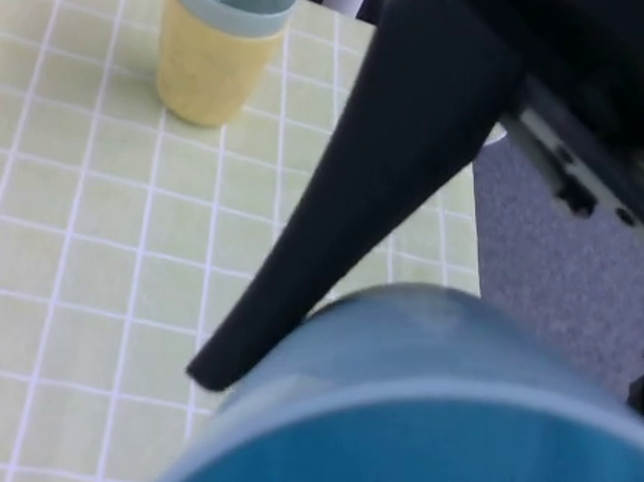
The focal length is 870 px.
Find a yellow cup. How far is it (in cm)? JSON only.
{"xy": [215, 66], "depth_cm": 56.8}
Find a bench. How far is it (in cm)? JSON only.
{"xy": [6, 266], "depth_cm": 49.5}
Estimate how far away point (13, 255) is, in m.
0.501
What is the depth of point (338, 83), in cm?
70.8
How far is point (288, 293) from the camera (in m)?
0.136
